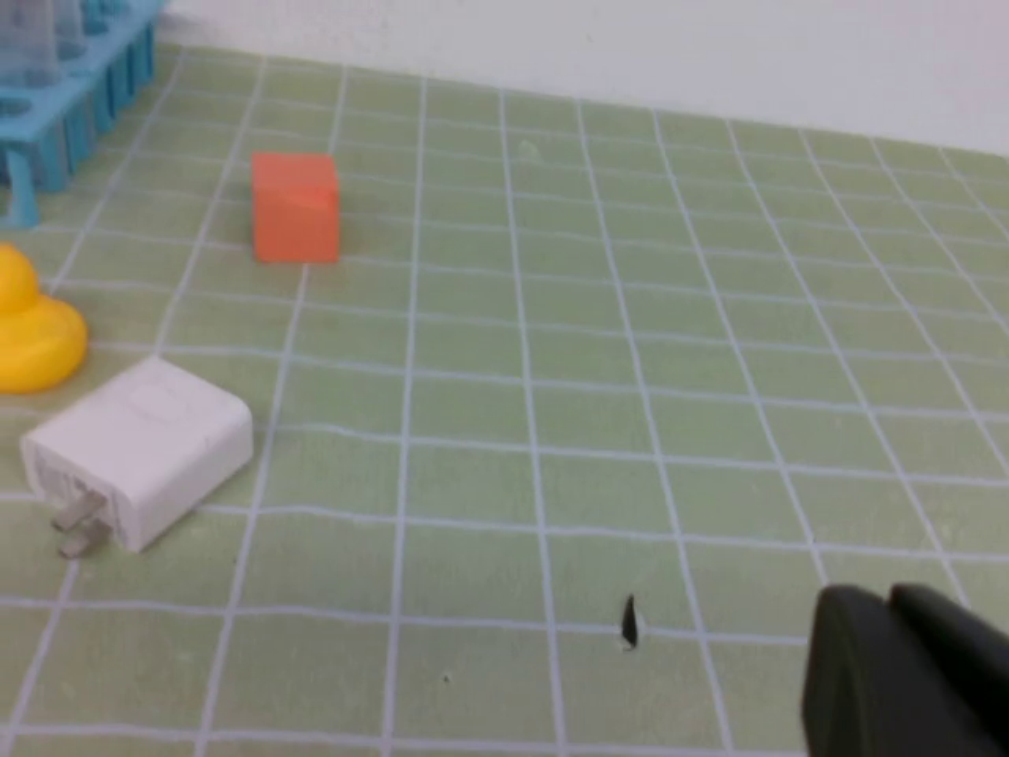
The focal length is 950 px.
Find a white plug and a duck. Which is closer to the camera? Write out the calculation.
White plug: pixel (142, 448), depth ≈ 29.7 cm
Duck: pixel (43, 335), depth ≈ 34.3 cm
Depths: 29.7 < 34.3
Answer: white plug
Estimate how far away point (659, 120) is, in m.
0.62
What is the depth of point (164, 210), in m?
0.46
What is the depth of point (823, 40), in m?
0.60
